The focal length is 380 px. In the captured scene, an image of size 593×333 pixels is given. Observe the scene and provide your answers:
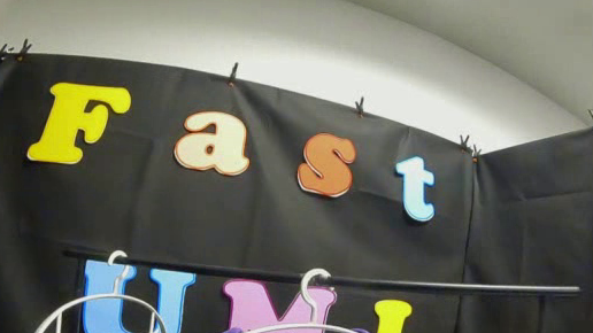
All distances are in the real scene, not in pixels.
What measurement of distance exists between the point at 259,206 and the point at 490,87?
6.796ft

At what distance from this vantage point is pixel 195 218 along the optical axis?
3.322 feet

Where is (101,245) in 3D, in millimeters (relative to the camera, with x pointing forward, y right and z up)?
(879, -530, -224)

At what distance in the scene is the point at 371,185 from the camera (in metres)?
1.258

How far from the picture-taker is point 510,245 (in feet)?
3.509

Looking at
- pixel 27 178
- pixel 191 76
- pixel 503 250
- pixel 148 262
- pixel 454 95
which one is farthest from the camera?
pixel 454 95

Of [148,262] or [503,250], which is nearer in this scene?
[148,262]

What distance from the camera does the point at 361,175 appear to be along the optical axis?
1.271 meters

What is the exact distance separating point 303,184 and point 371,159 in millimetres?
295

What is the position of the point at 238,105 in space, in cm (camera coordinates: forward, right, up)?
(126.1, -19.5, 24.9)

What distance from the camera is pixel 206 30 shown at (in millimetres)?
1971

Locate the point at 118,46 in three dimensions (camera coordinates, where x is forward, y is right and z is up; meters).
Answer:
(1.760, -0.922, 0.799)

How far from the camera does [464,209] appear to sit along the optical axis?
1.202 m

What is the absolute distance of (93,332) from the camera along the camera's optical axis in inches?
30.02

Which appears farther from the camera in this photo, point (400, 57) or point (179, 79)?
point (400, 57)

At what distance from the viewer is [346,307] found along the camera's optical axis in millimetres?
1000

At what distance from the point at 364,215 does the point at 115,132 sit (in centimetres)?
85.5

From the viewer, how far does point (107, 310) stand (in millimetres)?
799

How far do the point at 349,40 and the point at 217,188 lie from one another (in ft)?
5.402

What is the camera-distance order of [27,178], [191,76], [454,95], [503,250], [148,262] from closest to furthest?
1. [148,262]
2. [27,178]
3. [503,250]
4. [191,76]
5. [454,95]

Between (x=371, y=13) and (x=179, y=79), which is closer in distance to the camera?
(x=179, y=79)

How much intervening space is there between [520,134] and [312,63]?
142.7cm

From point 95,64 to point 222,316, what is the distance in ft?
3.483
